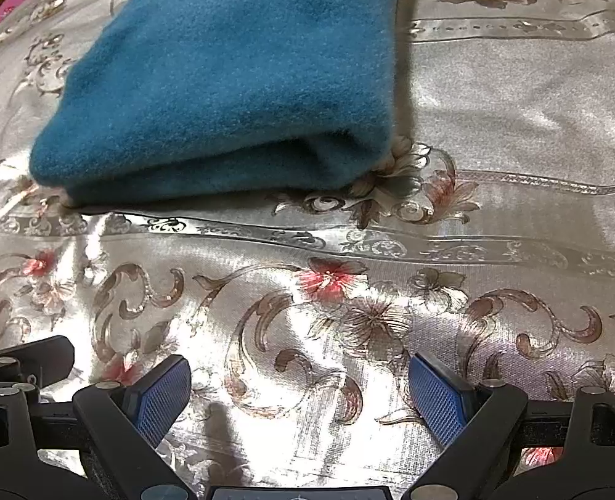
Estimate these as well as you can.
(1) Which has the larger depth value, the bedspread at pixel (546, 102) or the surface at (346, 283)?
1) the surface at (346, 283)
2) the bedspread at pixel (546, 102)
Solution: 2)
